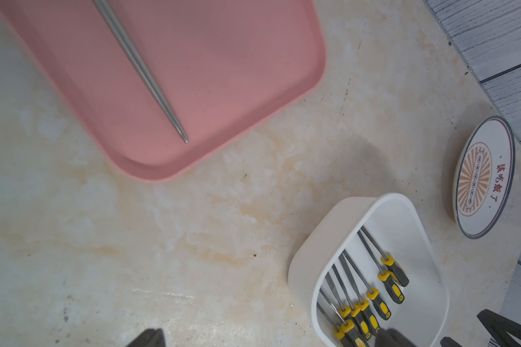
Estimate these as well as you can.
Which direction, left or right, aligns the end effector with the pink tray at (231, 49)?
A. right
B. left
B.
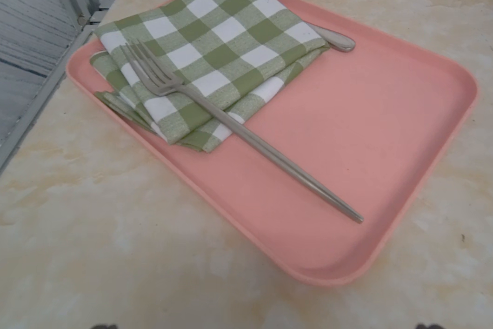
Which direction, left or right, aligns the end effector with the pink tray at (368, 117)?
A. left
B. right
B.
